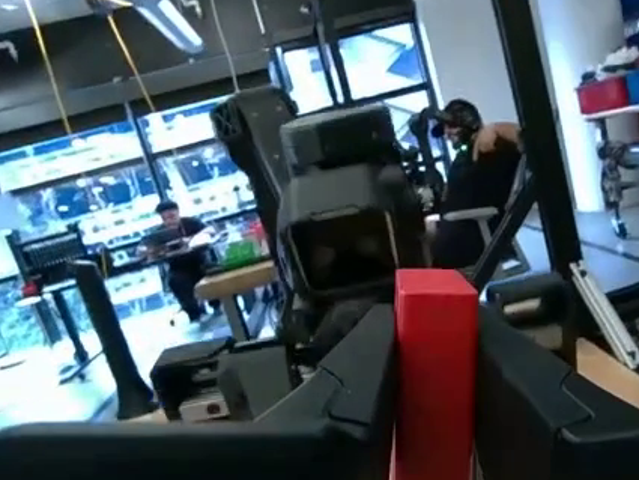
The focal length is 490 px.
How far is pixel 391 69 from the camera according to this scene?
384.6cm

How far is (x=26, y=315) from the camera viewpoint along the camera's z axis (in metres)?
3.976

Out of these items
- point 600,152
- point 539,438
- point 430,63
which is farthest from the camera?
point 430,63

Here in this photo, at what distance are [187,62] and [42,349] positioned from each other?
96.63 inches

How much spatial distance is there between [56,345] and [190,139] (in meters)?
1.878

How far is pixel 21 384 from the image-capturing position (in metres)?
3.911

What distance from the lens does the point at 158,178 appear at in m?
3.985

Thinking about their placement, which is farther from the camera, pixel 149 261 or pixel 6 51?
pixel 6 51

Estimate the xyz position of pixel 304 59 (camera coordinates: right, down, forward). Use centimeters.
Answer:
(-10.3, -139.4, 382.2)

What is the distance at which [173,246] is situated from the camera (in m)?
3.609

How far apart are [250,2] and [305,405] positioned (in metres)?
4.265

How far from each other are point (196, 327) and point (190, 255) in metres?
0.527

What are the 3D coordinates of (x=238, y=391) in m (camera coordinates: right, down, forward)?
(-0.032, 0.061, 0.200)

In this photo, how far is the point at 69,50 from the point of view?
3.956 metres

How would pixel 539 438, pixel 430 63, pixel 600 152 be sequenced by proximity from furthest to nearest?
1. pixel 430 63
2. pixel 600 152
3. pixel 539 438

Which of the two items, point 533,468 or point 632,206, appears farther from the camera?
point 632,206

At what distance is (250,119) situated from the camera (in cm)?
46.1

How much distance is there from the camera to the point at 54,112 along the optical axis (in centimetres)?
399.5

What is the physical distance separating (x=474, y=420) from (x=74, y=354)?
4393 mm

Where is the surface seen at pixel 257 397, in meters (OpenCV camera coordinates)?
(-0.024, 0.062, 0.197)

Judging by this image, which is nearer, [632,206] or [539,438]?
[539,438]

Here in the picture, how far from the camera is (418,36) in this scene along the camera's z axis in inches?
148.62

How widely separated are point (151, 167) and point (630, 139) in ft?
11.840
